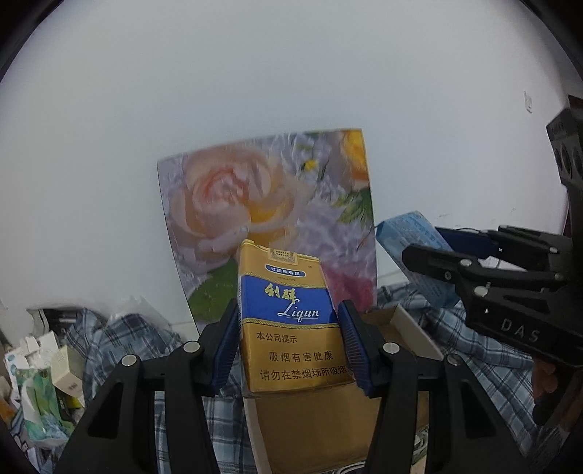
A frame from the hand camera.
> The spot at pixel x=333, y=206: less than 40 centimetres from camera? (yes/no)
yes
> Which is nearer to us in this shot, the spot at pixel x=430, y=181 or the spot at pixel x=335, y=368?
spot at pixel x=335, y=368
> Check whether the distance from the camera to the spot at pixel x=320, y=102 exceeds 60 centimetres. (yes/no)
no
